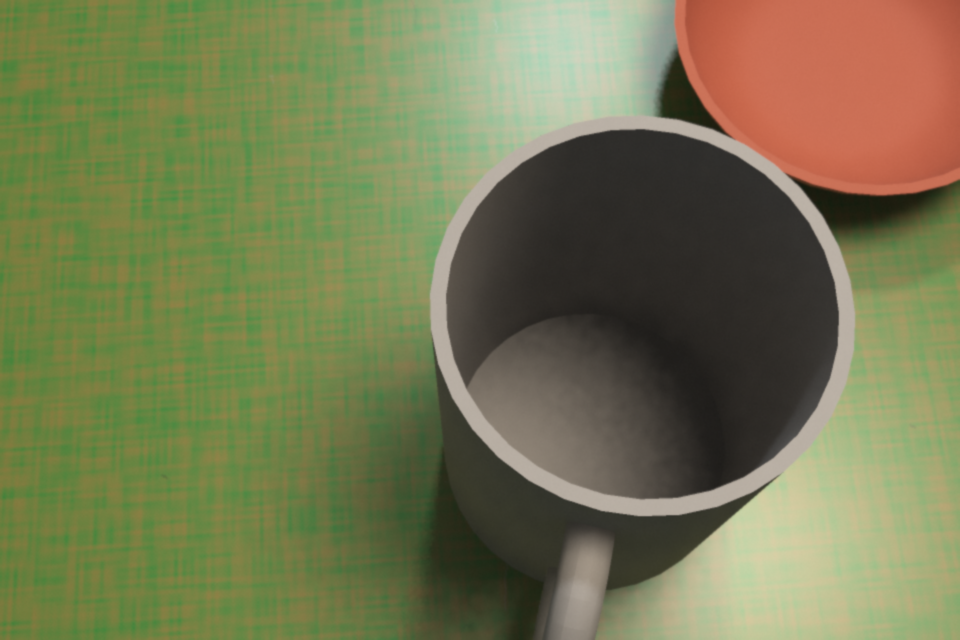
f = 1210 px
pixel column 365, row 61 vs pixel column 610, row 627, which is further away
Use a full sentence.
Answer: Depth comparison of pixel column 365, row 61 and pixel column 610, row 627: the farther is pixel column 365, row 61.
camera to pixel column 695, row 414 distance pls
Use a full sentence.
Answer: The range from the camera to pixel column 695, row 414 is 0.335 metres.
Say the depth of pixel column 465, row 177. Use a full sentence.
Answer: Pixel column 465, row 177 lies at roughly 0.363 metres from the camera.
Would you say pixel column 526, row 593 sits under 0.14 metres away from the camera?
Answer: no
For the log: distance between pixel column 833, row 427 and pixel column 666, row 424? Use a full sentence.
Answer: The 3D distance between pixel column 833, row 427 and pixel column 666, row 424 comes to 0.047 metres.
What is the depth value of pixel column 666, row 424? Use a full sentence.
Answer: The camera is separated from pixel column 666, row 424 by 0.335 metres.
